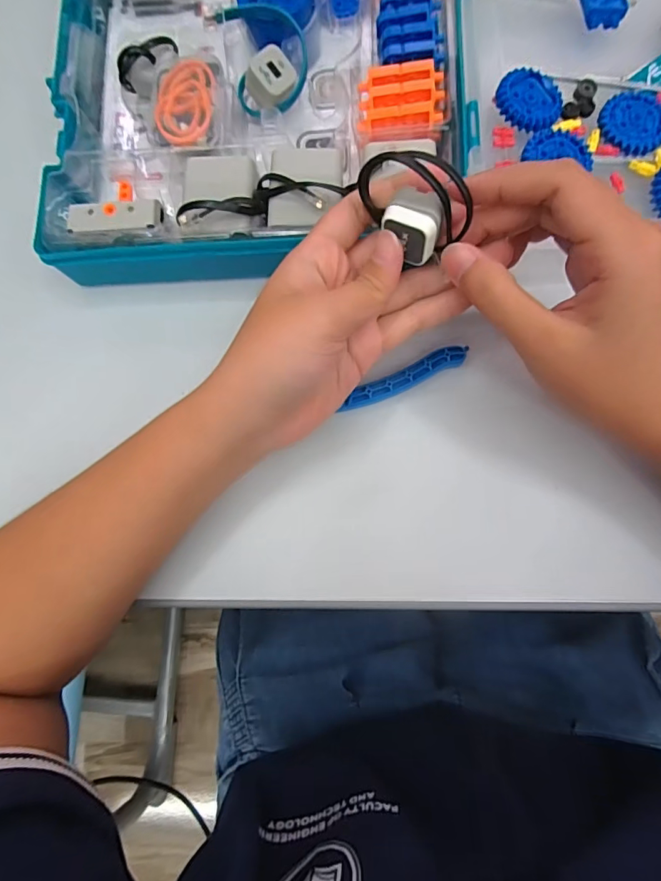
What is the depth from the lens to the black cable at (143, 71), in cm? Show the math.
Edges: (165, 36), (128, 92)
True span across the view: about 4.3 cm
Apparent span = sqrt((165 - 128)^2 + (92 - 36)^2) = 67 px
Focal length: about 450 px
Depth = focal length * true span / apparent span = 450 * 4.3 / 67 = 28.9 cm
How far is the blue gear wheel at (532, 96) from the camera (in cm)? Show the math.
Edges: (493, 100), (563, 100)
True span across the view: about 4.1 cm
Apparent span = 563 - 493 = 70 px
Depth = focal length * true span / apparent span = 450 * 4.1 / 70 = 26.4 cm
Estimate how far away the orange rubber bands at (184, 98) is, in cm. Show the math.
Edges: (191, 59), (178, 148)
True span across the view: about 5.5 cm
Apparent span = sqrt((191 - 178)^2 + (148 - 59)^2) = 90 px
Depth = focal length * true span / apparent span = 450 * 5.5 / 90 = 27.5 cm
